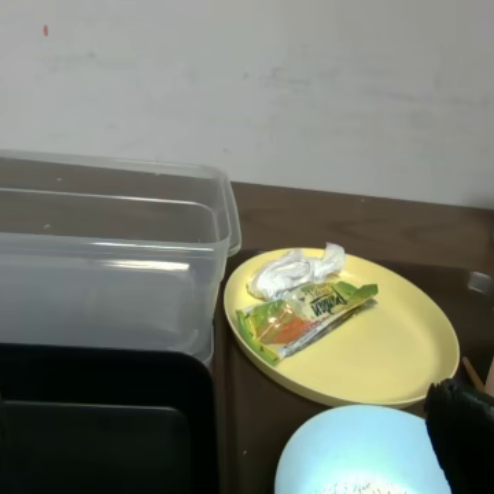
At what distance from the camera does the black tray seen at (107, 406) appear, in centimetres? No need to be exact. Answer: Somewhere near 28 centimetres.
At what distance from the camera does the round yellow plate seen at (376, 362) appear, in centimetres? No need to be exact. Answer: Somewhere near 34 centimetres.
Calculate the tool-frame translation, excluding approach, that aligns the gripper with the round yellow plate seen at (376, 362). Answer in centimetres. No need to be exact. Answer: It's 12 centimetres to the right and 16 centimetres down in the gripper's frame.
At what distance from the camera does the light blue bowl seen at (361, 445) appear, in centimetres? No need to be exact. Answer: Somewhere near 25 centimetres.
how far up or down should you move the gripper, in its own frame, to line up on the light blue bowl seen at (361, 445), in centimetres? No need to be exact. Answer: The TCP, moving up or down in the gripper's own frame to center on the light blue bowl seen at (361, 445), needs to go 14 centimetres down.
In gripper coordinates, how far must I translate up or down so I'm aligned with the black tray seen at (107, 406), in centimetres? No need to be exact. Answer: In gripper coordinates, the vertical correction needed to align with the black tray seen at (107, 406) is 14 centimetres down.
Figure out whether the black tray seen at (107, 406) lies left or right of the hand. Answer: It's left for the black tray seen at (107, 406).
